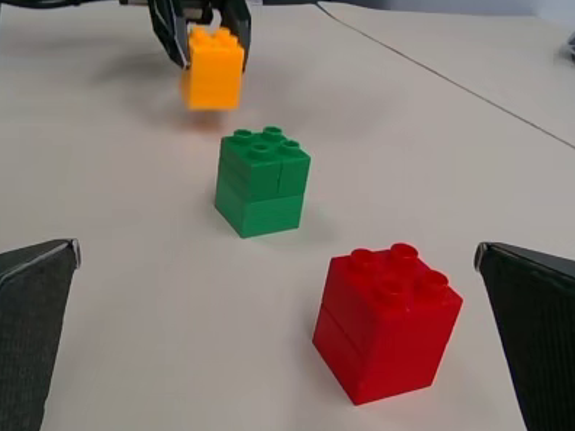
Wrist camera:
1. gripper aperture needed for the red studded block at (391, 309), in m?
I'd estimate 0.041 m.
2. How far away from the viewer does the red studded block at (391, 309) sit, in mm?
Looks like 167 mm.
